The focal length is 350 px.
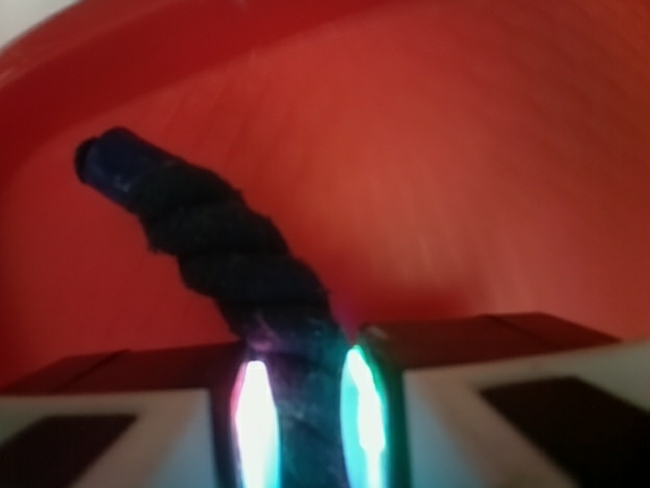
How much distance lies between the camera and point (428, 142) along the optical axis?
8.5cm

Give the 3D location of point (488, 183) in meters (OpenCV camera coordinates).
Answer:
(0.040, -0.015, 0.085)

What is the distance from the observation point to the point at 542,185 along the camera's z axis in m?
0.09

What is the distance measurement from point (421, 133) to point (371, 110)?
14 mm

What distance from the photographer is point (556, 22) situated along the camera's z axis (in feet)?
0.28

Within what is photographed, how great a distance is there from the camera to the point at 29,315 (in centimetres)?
8.3

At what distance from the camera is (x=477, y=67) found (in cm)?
8.6

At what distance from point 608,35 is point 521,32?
26 mm

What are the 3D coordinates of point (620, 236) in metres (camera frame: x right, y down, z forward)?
(0.075, -0.002, 0.084)

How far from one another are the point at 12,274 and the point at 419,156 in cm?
11.1

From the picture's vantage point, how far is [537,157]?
85mm

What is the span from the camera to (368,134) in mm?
85

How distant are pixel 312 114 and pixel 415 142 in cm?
2.6

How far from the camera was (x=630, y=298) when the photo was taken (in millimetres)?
83

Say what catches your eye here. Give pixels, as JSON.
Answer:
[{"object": "blue rope", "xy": [226, 254]}]
